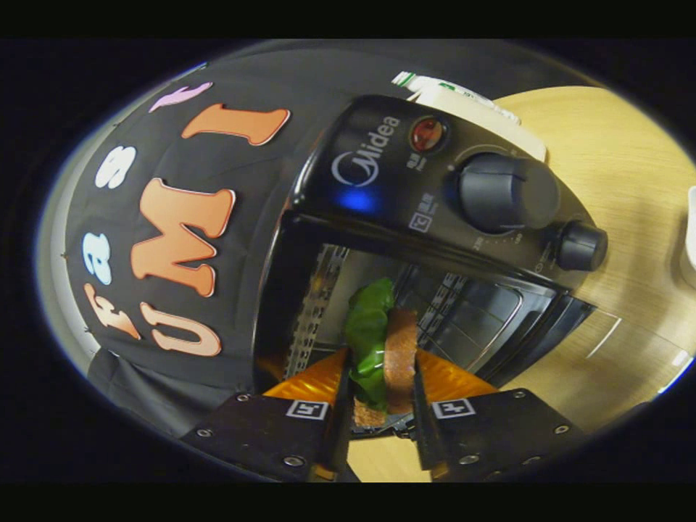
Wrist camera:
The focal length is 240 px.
Let me know whether the spot at pixel (555,250) is farther from the camera than 4 centimetres.
Answer:
yep
How much farther into the scene does the spot at pixel (368,399) lie than the spot at pixel (501,412)? [cm] Round it.
Answer:
5
what's the gap in depth from the spot at pixel (262,166) to the spot at pixel (237,283)
[cm] Round it.
Answer:
8
Which is at less depth: the spot at pixel (424,397) or the spot at pixel (189,247)?
Answer:
spot at pixel (424,397)
